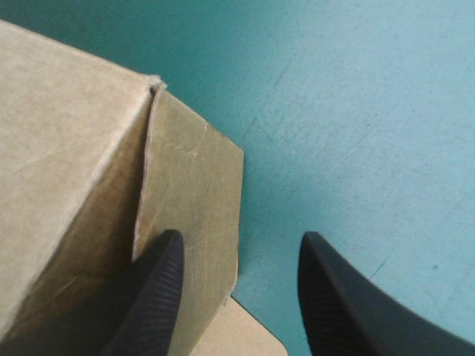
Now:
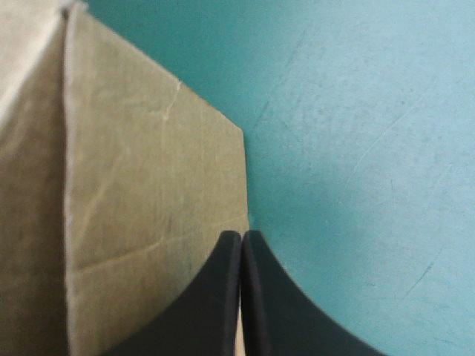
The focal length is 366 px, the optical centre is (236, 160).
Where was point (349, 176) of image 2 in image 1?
[321, 184]
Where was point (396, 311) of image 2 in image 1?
hidden
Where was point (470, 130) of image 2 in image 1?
[421, 151]
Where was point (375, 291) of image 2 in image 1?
hidden
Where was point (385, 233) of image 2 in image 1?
[348, 234]
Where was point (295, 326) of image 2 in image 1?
on the gripper
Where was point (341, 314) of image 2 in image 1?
hidden
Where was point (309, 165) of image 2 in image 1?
[287, 174]
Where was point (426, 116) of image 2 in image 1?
[386, 138]
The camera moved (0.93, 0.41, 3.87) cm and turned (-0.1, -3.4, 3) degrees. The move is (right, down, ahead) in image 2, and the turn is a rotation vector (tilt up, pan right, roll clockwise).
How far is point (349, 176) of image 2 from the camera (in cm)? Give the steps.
Match in image 1: (321, 184)
Lens distortion: small
With the camera's turn undone = (321, 184) rotated by (0.1, 3.4, -3) degrees = (345, 179)
Disparity in x = 345 - 349 = -4 px, too small to triangulate
Estimated depth ≈ 24.3 cm
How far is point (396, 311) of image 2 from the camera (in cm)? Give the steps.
Match in image 1: hidden, so can't triangulate
Estimated depth ≈ 23.7 cm
